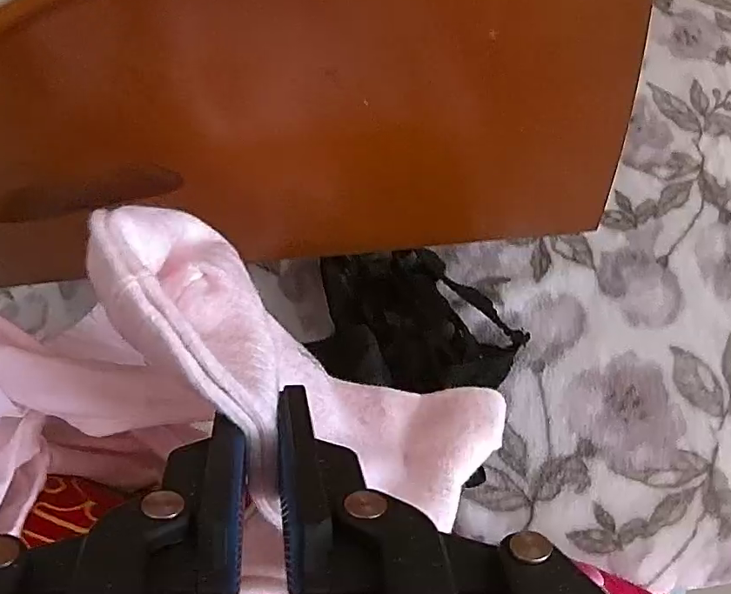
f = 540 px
Operator: From the camera, how far is point 484,135, in centimetres?
Robot: About 14.4 centimetres
Operator: Find the depth of point 479,270. Give it in centimetres.
Robot: About 32.7 centimetres
Operator: How far is point 396,384 from where the picture was taken, in centimetres?
Robot: About 28.2 centimetres
Operator: Compare the depth of point 459,102 and point 519,267; which is closer to the camera?
Robot: Point 459,102
Operator: what depth is point 268,547 at
Give it in centimetres.
Robot: About 11.9 centimetres
Operator: How far is point 245,410 from me, looking through this camera, in centimetres?
Robot: About 10.2 centimetres
Operator: How much is the distance from point 396,384 to point 484,135, in centimetres?
Robot: About 16.7 centimetres
Operator: Estimate the distance that separates point 459,102 and point 245,410. Give it in centimetres.
Robot: About 9.2 centimetres
